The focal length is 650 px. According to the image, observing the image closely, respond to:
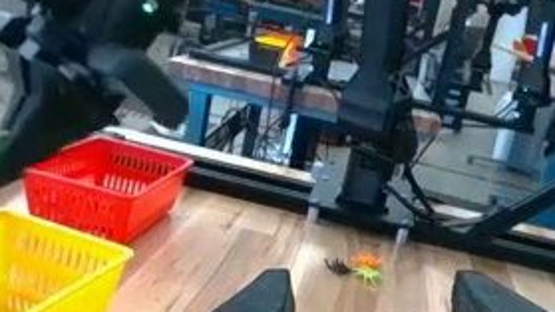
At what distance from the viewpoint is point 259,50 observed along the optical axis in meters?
2.146

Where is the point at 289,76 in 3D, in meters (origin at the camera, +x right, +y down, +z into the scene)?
(0.037, -0.225, 1.861)

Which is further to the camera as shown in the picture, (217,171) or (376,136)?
(217,171)

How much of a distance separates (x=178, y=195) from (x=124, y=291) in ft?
0.636

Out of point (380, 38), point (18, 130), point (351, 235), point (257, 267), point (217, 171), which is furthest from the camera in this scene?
point (217, 171)

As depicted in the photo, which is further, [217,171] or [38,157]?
[217,171]

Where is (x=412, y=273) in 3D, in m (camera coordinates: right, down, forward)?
(0.142, 0.123, 0.661)

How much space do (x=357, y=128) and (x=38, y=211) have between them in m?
0.338

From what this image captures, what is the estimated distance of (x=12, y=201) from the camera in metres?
0.641

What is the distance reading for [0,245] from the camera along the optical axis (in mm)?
476

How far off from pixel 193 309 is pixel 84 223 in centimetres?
14.2

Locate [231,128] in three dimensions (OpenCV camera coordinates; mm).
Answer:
(-155, -95, 2284)

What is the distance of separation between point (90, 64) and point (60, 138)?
0.067 m

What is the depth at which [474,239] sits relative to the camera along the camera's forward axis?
0.750 meters

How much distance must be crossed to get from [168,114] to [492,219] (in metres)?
0.505

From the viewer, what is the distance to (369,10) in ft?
2.229

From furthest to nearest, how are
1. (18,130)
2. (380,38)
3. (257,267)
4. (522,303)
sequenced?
(380,38), (257,267), (18,130), (522,303)

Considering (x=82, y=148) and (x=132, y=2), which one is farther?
(x=82, y=148)

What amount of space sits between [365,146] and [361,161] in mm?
23

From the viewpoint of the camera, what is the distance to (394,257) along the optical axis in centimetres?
69.7

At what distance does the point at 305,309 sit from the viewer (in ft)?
1.773

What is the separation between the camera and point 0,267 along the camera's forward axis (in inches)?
18.76

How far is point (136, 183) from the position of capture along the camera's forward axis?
2.329ft
